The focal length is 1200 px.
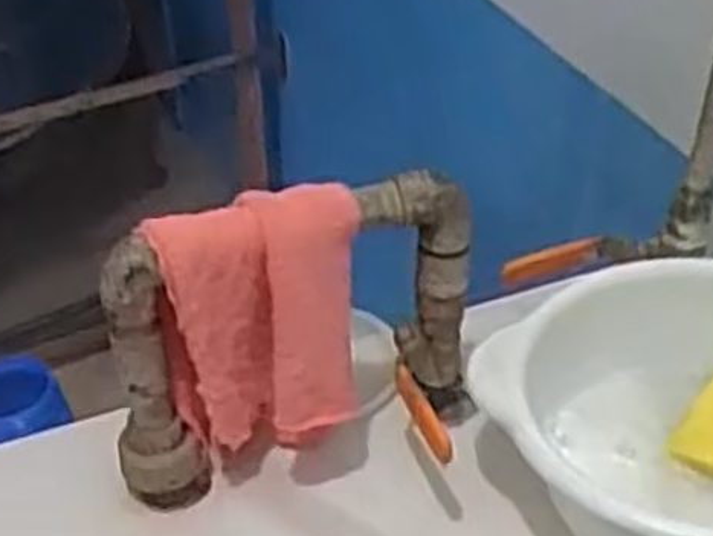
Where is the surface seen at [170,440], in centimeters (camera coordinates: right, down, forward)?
(-10.0, 9.2, 63.7)

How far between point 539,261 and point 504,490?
0.484 feet

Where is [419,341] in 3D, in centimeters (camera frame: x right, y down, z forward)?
(3.5, 4.1, 67.4)

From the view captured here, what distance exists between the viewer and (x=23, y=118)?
1603mm

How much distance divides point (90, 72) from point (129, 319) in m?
1.078

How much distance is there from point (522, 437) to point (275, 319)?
0.445 ft

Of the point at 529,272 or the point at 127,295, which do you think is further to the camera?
the point at 529,272

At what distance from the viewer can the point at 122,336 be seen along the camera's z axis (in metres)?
0.587

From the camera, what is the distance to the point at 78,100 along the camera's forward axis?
1.616m

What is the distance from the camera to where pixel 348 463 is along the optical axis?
2.220ft

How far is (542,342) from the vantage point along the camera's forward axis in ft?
2.184

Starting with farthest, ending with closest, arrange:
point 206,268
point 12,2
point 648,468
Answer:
point 12,2
point 648,468
point 206,268

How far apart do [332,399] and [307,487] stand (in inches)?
2.85

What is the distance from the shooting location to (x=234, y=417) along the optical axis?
2.062 ft

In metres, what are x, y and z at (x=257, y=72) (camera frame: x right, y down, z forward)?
(-0.152, -0.298, 1.842)

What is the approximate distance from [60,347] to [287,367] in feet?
4.522

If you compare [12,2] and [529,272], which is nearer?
[529,272]

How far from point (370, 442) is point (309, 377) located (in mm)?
82

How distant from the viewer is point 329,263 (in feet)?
1.963

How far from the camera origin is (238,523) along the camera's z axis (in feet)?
2.160

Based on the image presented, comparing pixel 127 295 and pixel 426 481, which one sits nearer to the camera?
pixel 127 295

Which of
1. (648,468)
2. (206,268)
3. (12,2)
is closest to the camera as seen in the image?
(206,268)

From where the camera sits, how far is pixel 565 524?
0.633 meters
